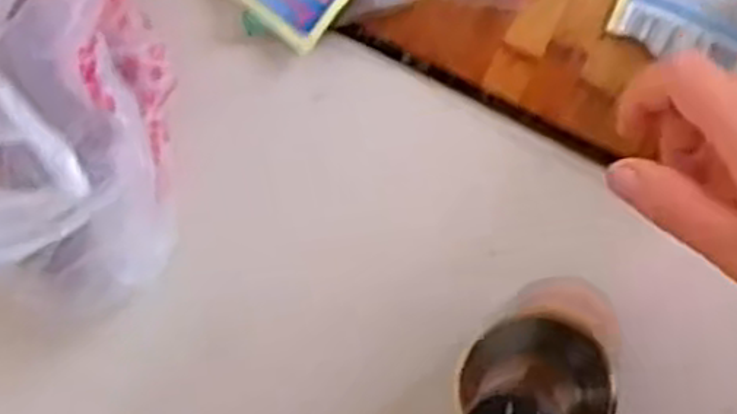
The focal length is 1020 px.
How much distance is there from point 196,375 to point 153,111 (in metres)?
0.167

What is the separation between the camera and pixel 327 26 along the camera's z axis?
0.563 meters

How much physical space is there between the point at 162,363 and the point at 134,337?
0.026 meters

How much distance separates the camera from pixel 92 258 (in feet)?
1.947

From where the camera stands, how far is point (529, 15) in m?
0.554

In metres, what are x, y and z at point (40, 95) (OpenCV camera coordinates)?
(-0.166, -0.057, 0.539)

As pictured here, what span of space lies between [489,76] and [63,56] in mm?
222

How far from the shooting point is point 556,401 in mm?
354

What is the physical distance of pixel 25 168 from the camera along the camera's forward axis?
0.547 metres

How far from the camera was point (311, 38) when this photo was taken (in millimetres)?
562

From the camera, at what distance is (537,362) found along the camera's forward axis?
364 mm

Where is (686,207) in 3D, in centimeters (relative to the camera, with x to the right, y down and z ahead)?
(11.4, 0.0, 35.6)

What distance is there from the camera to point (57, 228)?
21.20 inches

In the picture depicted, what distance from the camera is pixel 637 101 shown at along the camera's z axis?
0.378 m

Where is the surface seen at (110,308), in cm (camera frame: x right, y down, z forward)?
(-14.9, 5.9, 61.4)
